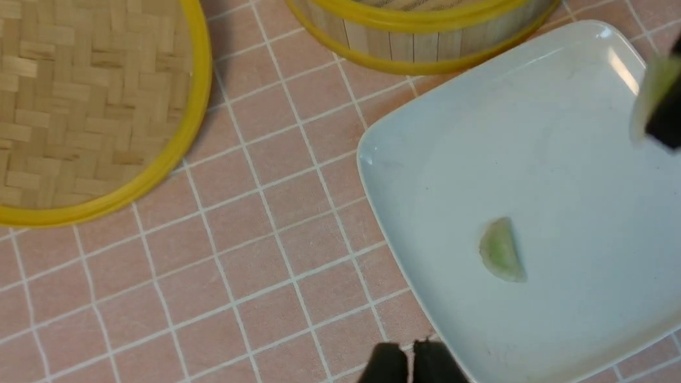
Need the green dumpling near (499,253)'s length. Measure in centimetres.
4.4 centimeters
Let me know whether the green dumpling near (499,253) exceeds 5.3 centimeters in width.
no
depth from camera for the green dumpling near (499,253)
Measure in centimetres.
42.8 centimeters
